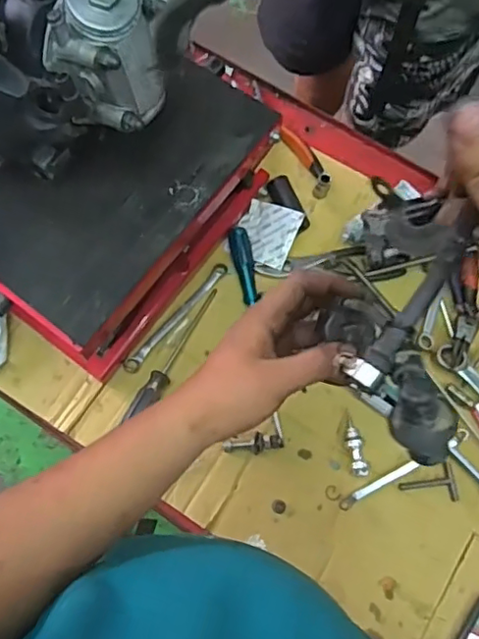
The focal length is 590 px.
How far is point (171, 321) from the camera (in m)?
0.778
